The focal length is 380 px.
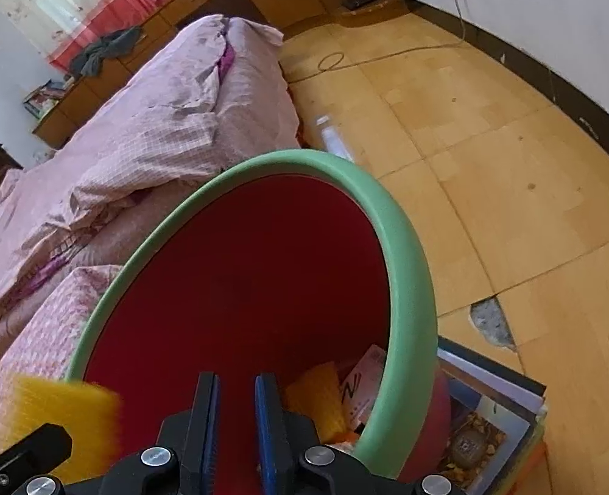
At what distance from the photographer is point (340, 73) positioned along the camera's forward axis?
1.708 meters

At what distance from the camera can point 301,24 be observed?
95.75 inches

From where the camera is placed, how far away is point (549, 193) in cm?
77.5

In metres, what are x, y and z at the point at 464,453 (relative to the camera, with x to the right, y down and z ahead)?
(0.157, 0.181, 0.288)

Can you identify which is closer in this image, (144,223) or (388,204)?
(388,204)

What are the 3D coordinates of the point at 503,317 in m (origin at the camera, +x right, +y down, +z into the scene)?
(0.403, 0.125, 0.667)

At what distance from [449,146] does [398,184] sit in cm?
20.7

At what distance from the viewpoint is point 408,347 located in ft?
0.412

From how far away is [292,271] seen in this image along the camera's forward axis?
304 mm

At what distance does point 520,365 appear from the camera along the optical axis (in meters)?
0.589

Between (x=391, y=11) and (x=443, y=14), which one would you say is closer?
(x=443, y=14)

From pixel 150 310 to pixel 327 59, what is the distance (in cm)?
199.3

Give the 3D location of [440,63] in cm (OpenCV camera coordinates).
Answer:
(58.6, -75.9, 135.7)

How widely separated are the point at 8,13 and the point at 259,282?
12.557 ft

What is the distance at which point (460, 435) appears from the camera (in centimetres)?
30.0

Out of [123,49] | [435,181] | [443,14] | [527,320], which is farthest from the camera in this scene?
[123,49]

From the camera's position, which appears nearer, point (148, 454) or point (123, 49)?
point (148, 454)

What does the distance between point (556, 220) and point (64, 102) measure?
3.493m

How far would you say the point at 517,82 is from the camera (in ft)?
3.495

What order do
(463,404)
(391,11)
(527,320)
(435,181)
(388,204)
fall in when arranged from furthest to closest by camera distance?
(391,11)
(435,181)
(527,320)
(463,404)
(388,204)

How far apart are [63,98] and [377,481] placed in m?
3.578

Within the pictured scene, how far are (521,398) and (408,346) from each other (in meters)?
0.263

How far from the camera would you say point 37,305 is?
820 millimetres
